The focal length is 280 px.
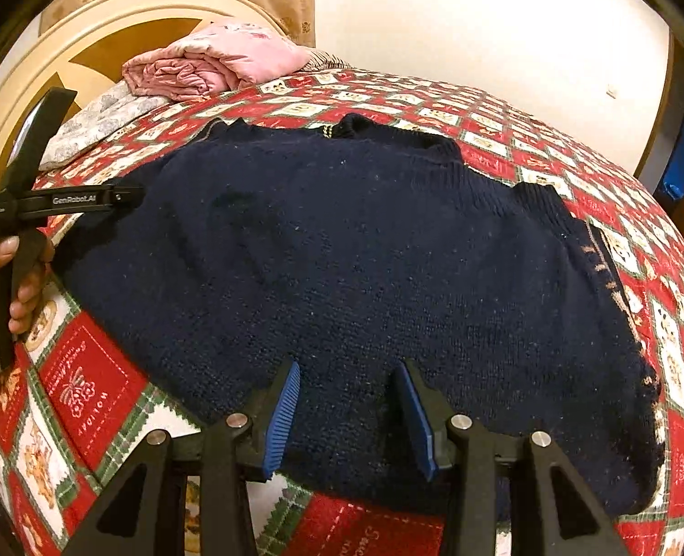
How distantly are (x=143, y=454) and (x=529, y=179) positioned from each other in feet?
1.44

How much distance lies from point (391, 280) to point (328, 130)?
219mm

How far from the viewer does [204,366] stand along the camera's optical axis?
0.363ft

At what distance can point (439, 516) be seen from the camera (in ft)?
0.25

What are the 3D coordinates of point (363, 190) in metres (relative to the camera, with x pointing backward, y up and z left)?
(-0.188, 0.061, -0.015)

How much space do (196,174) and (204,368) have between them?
0.14 m

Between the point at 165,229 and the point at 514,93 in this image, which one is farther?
the point at 514,93

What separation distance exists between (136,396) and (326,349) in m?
0.10

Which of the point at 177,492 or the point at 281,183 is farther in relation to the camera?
the point at 281,183

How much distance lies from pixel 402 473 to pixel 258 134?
318 mm

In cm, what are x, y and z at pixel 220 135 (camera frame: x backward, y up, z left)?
(-27.3, 16.7, 14.1)

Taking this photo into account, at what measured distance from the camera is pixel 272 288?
0.14 meters

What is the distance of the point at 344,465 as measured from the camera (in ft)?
0.29

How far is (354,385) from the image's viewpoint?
4.40 inches

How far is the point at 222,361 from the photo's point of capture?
0.11 meters

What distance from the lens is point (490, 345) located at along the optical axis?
12.3 centimetres

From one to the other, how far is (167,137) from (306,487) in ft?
1.71

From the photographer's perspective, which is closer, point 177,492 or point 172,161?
point 177,492

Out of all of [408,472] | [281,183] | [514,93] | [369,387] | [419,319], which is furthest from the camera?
[514,93]

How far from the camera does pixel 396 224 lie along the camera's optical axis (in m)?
0.17

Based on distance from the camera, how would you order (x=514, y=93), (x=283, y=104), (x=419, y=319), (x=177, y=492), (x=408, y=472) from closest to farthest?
(x=177, y=492) < (x=408, y=472) < (x=419, y=319) < (x=283, y=104) < (x=514, y=93)

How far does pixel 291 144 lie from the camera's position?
22.4 cm

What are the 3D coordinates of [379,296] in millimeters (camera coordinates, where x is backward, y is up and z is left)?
(-139, -9, -19)
